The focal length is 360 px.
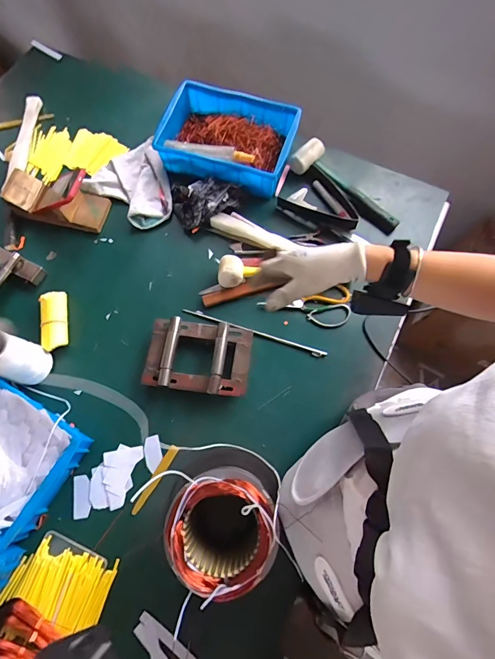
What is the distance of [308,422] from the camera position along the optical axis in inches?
29.77

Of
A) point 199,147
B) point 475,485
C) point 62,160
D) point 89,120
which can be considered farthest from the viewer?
point 89,120

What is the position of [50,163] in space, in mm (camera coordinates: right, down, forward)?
(-487, -410, 886)

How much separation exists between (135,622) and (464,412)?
617 mm

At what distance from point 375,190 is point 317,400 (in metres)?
0.524

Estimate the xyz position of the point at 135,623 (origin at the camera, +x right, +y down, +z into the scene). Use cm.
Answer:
(-18.1, 47.5, 58.0)

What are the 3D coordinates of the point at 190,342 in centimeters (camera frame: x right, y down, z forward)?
(-11.7, 2.7, 73.7)

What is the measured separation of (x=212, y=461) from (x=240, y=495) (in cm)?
16.8

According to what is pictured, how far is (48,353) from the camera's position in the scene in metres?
0.705

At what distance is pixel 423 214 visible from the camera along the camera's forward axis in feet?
2.685

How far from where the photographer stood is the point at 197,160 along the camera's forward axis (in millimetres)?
803

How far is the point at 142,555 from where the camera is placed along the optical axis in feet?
2.041

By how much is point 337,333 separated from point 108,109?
97.7 centimetres

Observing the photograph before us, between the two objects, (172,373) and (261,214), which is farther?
(261,214)

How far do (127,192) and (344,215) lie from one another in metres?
0.502

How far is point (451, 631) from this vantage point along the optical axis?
0.657 ft

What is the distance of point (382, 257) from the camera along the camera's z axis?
0.431 meters

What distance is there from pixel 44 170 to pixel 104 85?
1.235 ft

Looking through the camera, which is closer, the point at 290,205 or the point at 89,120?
the point at 290,205

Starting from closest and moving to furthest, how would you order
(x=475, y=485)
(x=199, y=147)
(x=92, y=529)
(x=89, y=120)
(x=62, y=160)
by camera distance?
(x=475, y=485) < (x=92, y=529) < (x=199, y=147) < (x=62, y=160) < (x=89, y=120)

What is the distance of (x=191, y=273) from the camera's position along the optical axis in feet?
2.596

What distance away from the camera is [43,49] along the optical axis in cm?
103.6

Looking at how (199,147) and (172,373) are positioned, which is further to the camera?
(199,147)
